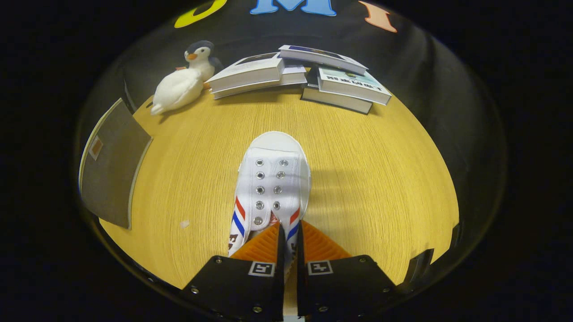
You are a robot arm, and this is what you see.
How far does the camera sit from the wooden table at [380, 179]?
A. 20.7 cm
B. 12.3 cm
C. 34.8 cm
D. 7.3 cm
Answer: A
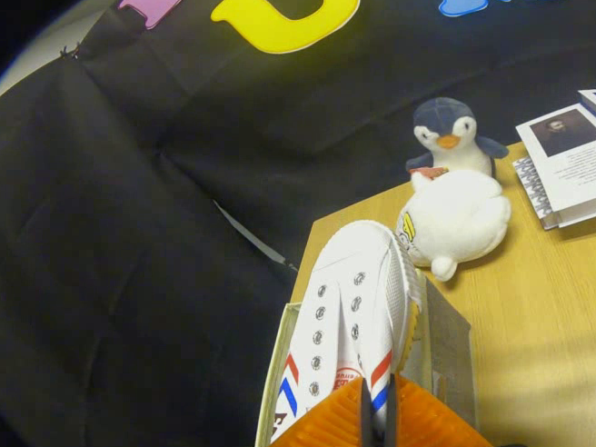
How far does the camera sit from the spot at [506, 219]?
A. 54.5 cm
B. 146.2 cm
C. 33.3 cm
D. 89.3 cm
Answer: C
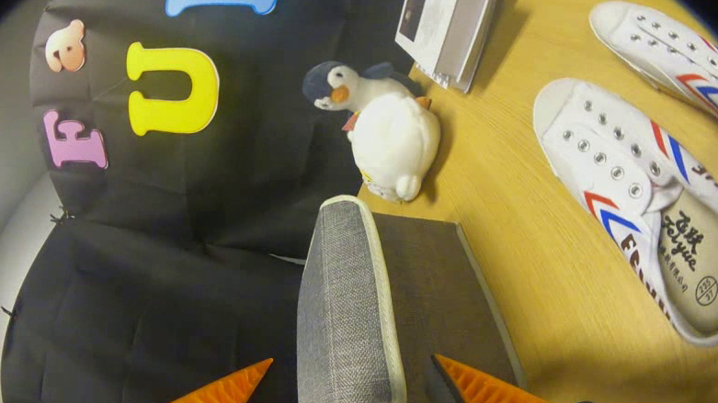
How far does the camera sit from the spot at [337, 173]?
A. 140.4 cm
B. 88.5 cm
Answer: B
